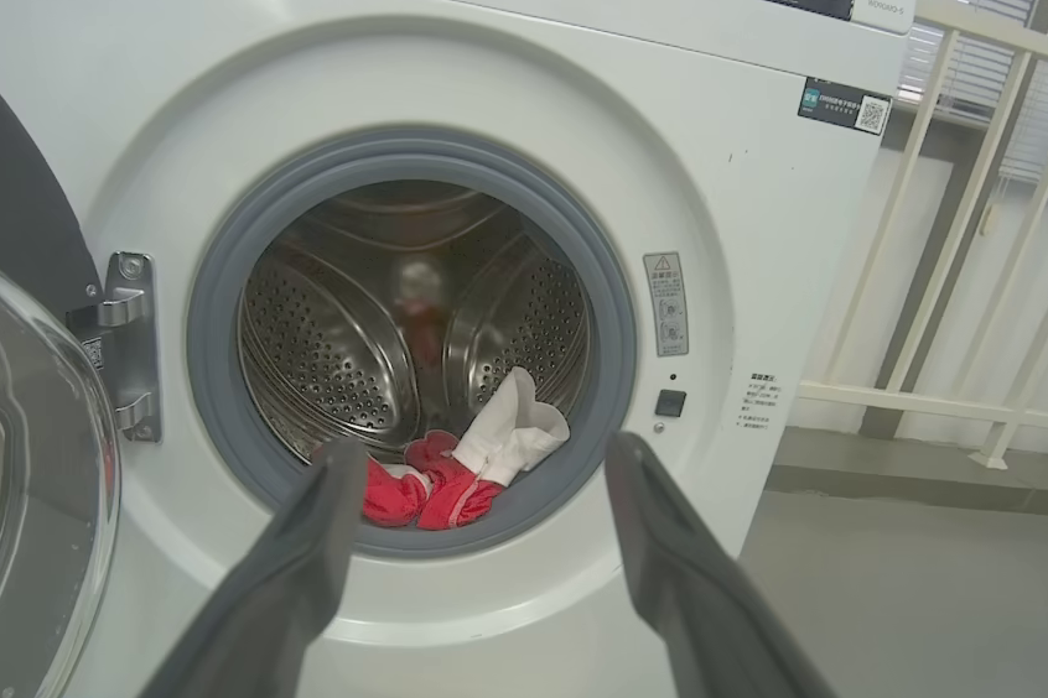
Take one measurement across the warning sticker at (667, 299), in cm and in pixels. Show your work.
Physical size: about 8.0 cm
Opposite edges: (661, 253), (676, 353)
Apparent size = sqrt((676 - 661)^2 + (353 - 253)^2) = 101 px
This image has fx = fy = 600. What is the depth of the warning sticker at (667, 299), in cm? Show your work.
Depth = focal length * physical size / apparent size = 600 * 8.0 / 101 = 47.5 cm
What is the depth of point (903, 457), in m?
1.587
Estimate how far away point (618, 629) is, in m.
0.546
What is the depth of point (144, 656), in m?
0.503
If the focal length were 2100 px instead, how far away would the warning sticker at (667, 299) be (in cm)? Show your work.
Depth = focal length * physical size / apparent size = 2100 * 8.0 / 101 = 166.3 cm
